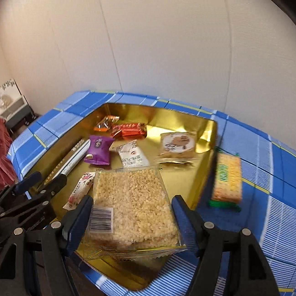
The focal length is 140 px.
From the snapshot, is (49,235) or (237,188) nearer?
(49,235)

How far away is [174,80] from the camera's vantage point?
1.282 feet

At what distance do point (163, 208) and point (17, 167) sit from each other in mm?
460

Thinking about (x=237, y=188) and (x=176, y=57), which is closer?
(x=237, y=188)

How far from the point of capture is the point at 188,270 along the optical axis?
11.8 centimetres

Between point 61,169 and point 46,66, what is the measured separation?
0.929 meters

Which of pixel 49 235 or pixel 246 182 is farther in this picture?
pixel 246 182

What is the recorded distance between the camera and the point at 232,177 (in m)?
0.190

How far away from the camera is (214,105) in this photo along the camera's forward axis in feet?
1.223

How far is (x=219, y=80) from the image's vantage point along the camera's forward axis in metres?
0.314

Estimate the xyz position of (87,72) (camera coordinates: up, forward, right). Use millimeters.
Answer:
(364, 549, -273)

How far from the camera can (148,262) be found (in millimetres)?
131

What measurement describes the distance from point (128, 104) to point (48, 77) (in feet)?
3.051

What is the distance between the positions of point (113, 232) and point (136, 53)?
0.476 m

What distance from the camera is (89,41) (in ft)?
1.361

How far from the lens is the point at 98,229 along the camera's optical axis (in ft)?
0.297

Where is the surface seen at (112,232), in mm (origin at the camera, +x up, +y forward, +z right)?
(-63, 89, -25)
